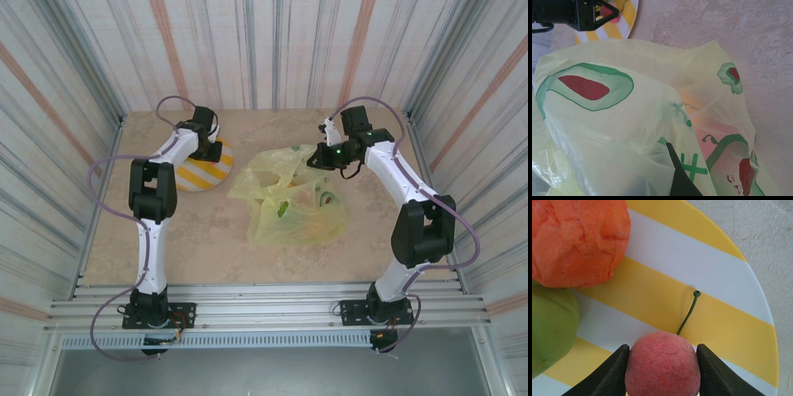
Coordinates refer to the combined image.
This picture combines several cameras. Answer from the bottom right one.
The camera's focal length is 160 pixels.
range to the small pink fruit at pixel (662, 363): 2.9 inches
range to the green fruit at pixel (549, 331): 2.8 inches
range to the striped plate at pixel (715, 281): 4.0 inches
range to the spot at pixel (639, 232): 4.0 inches
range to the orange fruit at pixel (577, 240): 2.3 inches
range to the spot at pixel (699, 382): 3.1 inches
